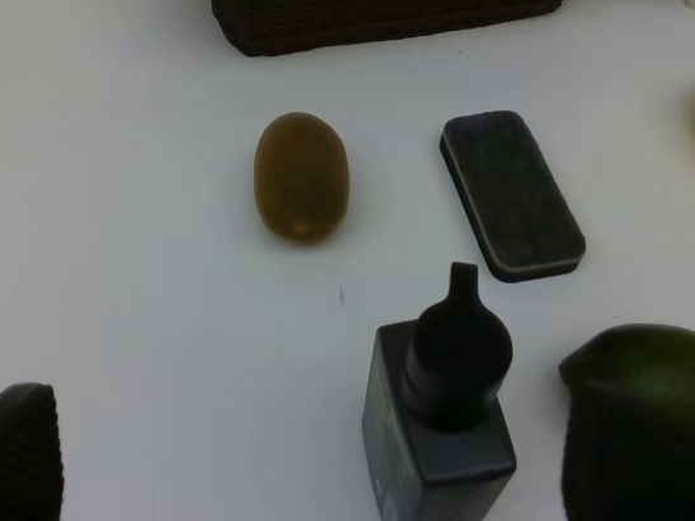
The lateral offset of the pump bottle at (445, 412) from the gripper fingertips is 2.0 in to the right.
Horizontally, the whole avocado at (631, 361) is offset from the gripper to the right.
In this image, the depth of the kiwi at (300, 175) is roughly 16.8 in.
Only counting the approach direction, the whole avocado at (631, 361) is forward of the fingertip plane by 7.7 in.
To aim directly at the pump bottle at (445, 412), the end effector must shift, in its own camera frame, down.
